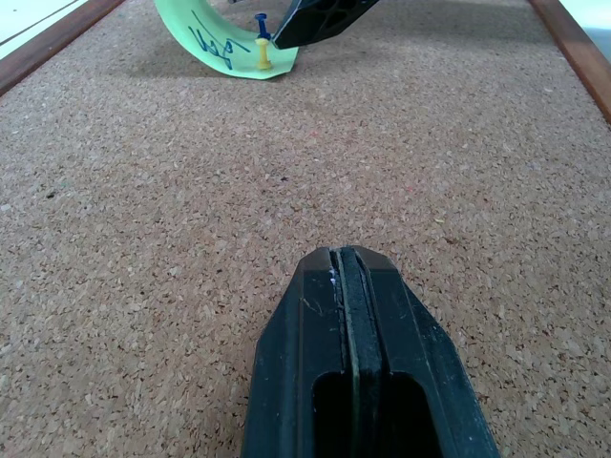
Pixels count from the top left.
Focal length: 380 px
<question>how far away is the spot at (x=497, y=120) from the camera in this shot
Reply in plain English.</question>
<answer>The range from the camera to the spot at (x=497, y=120) is 161 millimetres.</answer>
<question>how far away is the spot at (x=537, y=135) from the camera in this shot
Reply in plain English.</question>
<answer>The range from the camera to the spot at (x=537, y=135) is 155 millimetres.</answer>
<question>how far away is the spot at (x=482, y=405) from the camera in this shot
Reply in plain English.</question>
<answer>The range from the camera to the spot at (x=482, y=405) is 86 millimetres.</answer>
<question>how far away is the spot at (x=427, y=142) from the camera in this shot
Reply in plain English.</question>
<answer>The range from the camera to the spot at (x=427, y=142) is 150 millimetres.</answer>
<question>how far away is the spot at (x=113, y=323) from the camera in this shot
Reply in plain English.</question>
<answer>The range from the camera to the spot at (x=113, y=323) is 97 millimetres.</answer>
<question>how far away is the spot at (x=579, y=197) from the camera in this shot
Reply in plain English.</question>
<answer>The range from the camera to the spot at (x=579, y=197) is 131 millimetres.</answer>
